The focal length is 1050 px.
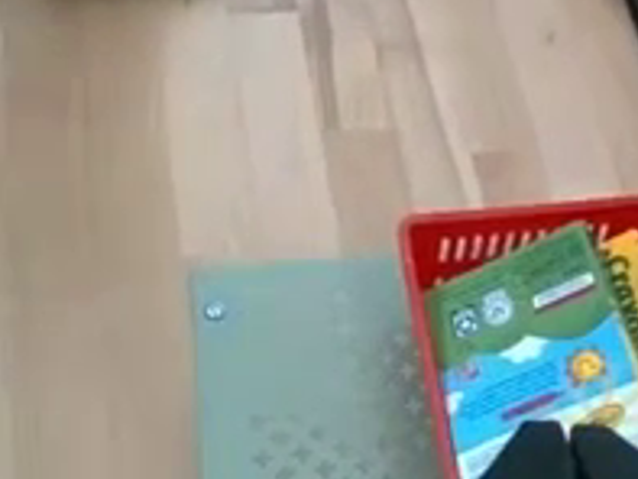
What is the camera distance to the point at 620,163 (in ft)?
2.229

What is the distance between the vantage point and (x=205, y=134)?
0.678 m

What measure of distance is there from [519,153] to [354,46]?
135 mm

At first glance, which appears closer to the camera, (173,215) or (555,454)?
(555,454)

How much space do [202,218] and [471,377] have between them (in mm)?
294

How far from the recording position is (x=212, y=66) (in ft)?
2.321

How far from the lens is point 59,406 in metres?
0.578

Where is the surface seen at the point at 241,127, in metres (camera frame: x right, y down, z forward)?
(-0.046, -0.070, 0.682)

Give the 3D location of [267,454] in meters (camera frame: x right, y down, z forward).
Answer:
(-0.020, 0.086, 0.426)

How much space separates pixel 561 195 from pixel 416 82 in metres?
0.126

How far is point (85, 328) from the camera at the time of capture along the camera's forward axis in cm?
60.3

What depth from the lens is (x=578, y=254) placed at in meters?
0.394

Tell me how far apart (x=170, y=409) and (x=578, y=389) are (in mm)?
281

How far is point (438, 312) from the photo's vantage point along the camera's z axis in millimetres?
410

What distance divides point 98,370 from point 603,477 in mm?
525

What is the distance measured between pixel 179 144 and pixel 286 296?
9.22 inches

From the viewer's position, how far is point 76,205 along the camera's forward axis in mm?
646

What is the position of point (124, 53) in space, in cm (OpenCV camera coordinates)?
(-12.1, -11.9, 71.0)

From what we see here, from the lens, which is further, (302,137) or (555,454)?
(302,137)

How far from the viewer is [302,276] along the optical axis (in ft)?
1.543
